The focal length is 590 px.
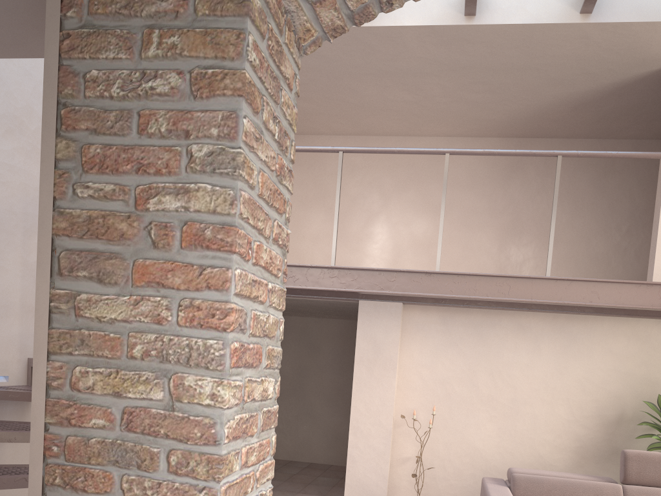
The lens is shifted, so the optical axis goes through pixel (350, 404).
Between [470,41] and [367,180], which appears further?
[367,180]

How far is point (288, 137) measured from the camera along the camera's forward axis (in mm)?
1492

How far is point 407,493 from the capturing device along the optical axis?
18.4 feet

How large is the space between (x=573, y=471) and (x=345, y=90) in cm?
447

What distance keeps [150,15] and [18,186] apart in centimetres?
308

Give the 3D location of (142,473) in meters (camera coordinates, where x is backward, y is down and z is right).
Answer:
(-1.27, 0.15, -0.45)

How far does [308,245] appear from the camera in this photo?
24.5 ft

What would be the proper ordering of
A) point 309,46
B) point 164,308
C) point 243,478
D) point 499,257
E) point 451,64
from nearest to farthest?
1. point 164,308
2. point 243,478
3. point 309,46
4. point 451,64
5. point 499,257

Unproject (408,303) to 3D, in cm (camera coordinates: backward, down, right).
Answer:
(-546, -94, 55)

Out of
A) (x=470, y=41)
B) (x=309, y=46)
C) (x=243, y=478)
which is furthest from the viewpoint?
(x=470, y=41)

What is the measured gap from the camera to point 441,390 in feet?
18.0

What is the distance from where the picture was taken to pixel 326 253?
744 cm

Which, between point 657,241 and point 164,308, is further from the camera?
point 657,241

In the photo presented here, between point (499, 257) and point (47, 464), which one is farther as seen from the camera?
point (499, 257)

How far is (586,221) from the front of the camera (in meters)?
6.90

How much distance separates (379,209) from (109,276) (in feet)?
21.3

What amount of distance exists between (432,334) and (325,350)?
2850 millimetres

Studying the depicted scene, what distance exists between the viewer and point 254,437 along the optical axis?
145 cm

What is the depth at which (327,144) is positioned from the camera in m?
7.35

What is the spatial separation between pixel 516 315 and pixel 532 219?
2.26 metres

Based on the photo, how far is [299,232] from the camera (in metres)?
7.48

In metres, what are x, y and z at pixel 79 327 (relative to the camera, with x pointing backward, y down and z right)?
(-1.27, -0.17, -0.59)

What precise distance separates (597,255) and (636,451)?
3.35m
